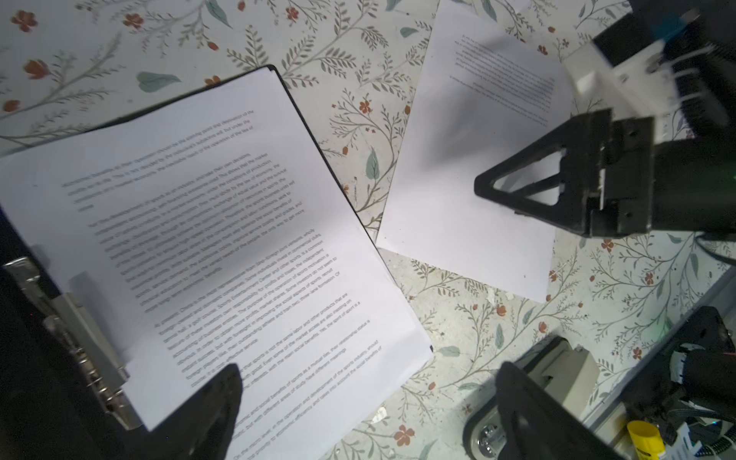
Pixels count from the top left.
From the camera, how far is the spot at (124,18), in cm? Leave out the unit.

22.6

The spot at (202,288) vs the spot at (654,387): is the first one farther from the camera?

no

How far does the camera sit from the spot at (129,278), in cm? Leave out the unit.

19.7

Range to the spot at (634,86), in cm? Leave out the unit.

17.6

